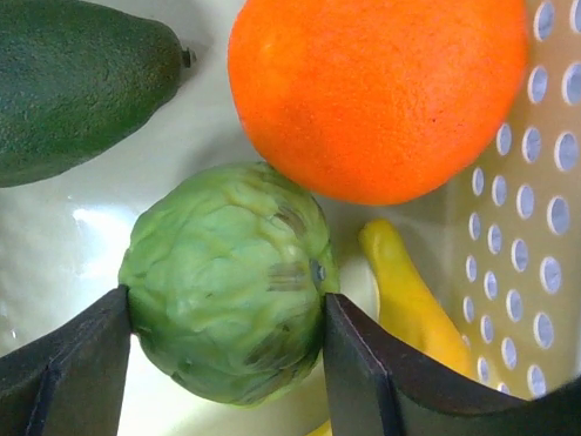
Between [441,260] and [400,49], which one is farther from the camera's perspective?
[441,260]

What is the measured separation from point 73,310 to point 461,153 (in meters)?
0.161

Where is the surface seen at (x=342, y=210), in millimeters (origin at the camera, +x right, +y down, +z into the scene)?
(19, -2, 193)

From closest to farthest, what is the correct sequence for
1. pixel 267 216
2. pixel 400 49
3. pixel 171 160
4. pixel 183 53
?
1. pixel 400 49
2. pixel 267 216
3. pixel 183 53
4. pixel 171 160

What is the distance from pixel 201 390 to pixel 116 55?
0.096m

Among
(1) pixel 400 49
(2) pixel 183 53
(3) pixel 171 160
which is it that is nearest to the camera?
(1) pixel 400 49

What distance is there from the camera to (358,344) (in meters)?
0.101

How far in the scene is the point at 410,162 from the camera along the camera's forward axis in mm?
122

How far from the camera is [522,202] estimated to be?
0.145 metres

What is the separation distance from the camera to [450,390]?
76mm

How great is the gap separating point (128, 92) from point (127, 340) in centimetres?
7.0

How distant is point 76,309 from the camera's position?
203 millimetres

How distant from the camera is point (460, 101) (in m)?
0.115

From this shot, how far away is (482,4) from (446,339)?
0.091 m

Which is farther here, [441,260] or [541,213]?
[441,260]

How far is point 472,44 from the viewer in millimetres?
113

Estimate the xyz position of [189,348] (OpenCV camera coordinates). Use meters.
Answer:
(-0.026, 0.033, 0.126)

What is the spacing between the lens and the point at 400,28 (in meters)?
0.110

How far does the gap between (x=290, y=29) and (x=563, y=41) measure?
0.209 ft

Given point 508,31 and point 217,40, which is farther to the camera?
point 217,40

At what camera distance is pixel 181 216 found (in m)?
0.134

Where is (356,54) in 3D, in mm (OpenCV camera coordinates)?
(14, -35, 111)

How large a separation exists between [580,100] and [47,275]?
189 mm
